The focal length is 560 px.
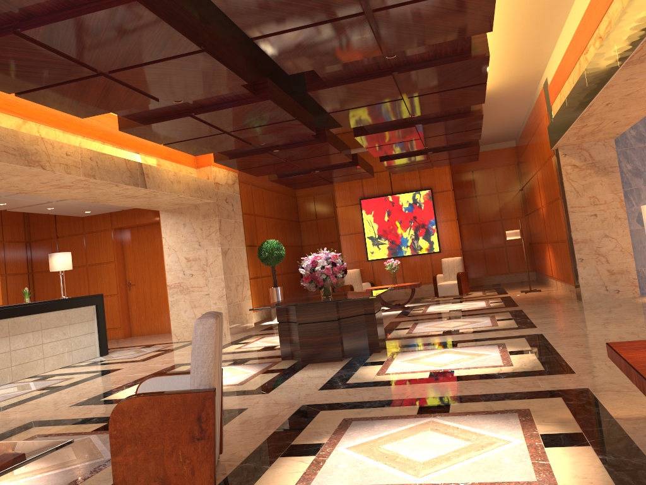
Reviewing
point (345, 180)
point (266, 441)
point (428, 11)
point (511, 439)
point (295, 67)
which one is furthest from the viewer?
point (345, 180)

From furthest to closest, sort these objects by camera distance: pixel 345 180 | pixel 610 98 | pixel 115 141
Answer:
pixel 345 180, pixel 115 141, pixel 610 98

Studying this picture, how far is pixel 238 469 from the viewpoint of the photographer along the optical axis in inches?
134

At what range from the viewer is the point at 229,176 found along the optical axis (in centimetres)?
1240

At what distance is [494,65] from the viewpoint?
9501 mm

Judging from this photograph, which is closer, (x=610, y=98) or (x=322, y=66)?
(x=322, y=66)

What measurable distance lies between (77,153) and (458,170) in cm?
1214

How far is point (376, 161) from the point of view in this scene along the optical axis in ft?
50.9

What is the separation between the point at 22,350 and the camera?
861 cm

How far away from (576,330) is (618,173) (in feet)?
13.1

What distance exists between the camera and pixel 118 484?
9.61ft

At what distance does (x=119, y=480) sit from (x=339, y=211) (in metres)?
12.9

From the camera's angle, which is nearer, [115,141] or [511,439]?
[511,439]

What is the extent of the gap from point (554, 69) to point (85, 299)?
9034mm

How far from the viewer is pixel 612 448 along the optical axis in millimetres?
3031

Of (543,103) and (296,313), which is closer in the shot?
(296,313)

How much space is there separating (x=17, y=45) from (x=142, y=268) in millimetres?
9677

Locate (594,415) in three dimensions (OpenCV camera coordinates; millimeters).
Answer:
(1749, 1259, 3599)

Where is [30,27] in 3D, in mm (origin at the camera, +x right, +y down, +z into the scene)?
(-2298, -1513, 4394)

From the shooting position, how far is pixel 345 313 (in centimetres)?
695

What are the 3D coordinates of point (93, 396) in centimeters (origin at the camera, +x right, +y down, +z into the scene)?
(-263, 202, 640)

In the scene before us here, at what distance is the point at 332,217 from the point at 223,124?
1041 cm

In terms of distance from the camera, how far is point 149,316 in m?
13.6
